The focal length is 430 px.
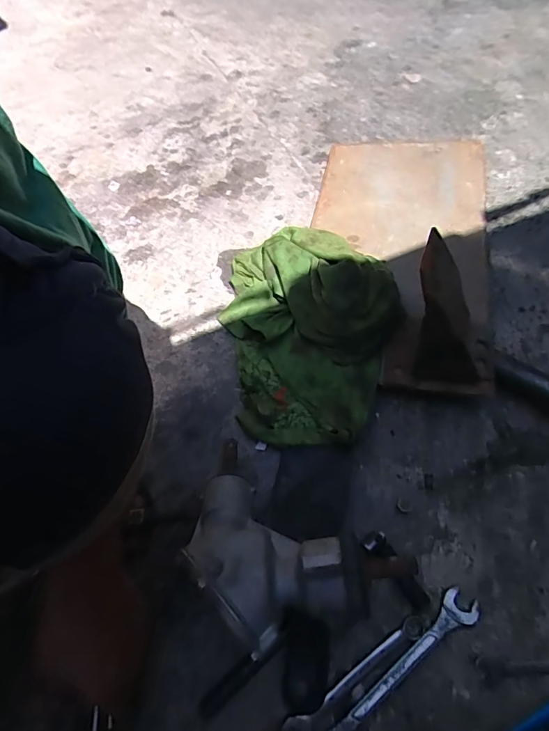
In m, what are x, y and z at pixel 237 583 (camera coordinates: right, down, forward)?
(-0.028, 0.169, 0.333)

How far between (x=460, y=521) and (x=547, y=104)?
96.0 cm

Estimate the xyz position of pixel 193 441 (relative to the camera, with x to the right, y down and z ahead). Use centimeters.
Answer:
(-10.0, 9.4, 52.8)

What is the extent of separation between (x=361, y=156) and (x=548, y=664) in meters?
0.78

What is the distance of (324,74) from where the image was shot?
979mm

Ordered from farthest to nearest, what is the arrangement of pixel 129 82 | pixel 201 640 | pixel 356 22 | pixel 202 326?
1. pixel 356 22
2. pixel 129 82
3. pixel 202 326
4. pixel 201 640

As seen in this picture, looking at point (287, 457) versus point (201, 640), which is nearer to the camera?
point (201, 640)

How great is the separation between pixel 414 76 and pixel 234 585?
1116 mm

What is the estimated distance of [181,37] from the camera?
1069mm

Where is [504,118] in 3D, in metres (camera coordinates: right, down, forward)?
(0.484, -0.521, 0.905)

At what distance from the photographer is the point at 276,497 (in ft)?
1.58

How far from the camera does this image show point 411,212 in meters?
0.69

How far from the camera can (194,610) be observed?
43.4 centimetres

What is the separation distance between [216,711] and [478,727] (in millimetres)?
233

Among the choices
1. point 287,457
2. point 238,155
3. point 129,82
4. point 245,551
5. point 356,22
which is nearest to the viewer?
point 245,551

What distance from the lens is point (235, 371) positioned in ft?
1.88

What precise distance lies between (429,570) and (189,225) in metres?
0.61

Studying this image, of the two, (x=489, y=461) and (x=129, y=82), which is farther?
(x=129, y=82)

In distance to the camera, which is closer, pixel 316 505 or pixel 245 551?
pixel 245 551

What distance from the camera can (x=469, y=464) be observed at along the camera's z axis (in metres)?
0.51

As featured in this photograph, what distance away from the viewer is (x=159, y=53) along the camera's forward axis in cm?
101.2

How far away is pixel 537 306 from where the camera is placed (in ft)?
2.10

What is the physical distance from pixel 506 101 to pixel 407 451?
33.72 inches
